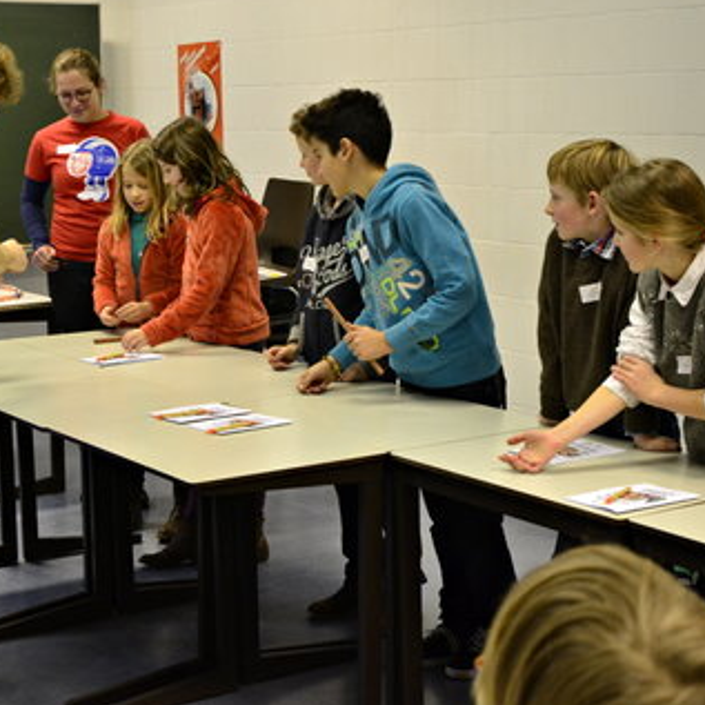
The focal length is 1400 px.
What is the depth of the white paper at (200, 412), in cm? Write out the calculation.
Edge pixels: (153, 418), (243, 408)
Physical size ≈ 20.4 cm
Size in the image = √((243 − 153)² + (418 − 408)²) = 91 px
Depth = focal length × physical size ÷ size in the image = 1400 × 20.4 ÷ 91 = 313.8 cm
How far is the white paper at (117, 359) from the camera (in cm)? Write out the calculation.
Edge pixels: (85, 362), (160, 354)
Physical size ≈ 20.9 cm
Size in the image = √((160 − 85)² + (362 − 354)²) = 75 px
Depth = focal length × physical size ÷ size in the image = 1400 × 20.9 ÷ 75 = 390.1 cm
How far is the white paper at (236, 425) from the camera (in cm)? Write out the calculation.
Edge pixels: (199, 430), (282, 417)
Physical size ≈ 18.3 cm
Size in the image = √((282 − 199)² + (430 − 417)²) = 84 px
Depth = focal length × physical size ÷ size in the image = 1400 × 18.3 ÷ 84 = 305.0 cm
